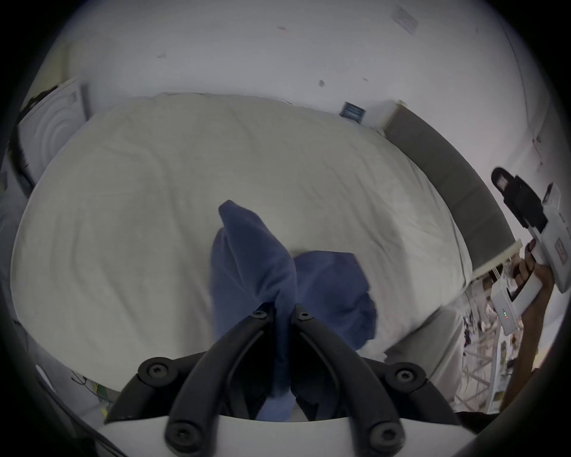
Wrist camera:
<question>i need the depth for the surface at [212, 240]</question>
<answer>around 10.6 inches</answer>
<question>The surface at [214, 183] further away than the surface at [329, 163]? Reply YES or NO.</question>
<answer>NO</answer>
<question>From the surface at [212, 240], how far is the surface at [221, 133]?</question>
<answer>around 14.1 inches</answer>
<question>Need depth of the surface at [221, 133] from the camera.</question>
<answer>around 17.2 inches</answer>
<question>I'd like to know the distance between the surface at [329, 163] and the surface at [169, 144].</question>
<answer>around 18.8 inches</answer>
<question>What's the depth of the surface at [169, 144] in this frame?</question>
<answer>around 14.0 inches</answer>
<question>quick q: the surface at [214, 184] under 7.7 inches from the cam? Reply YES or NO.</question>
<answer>NO</answer>
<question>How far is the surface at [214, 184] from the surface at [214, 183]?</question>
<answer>around 0.1 inches</answer>
